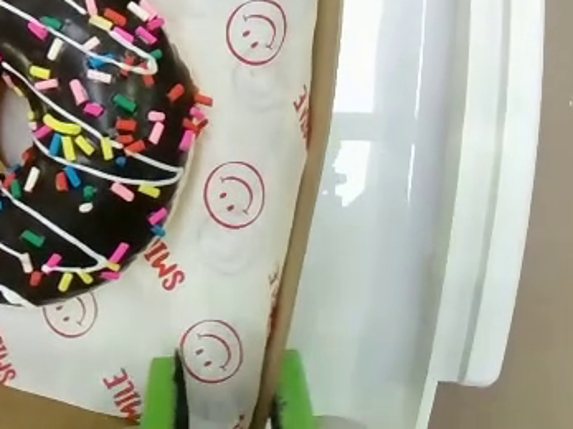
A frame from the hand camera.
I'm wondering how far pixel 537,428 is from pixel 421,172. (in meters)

0.093 m.

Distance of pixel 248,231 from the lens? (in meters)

0.161 m.

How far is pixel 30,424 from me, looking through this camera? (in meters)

0.152 m.

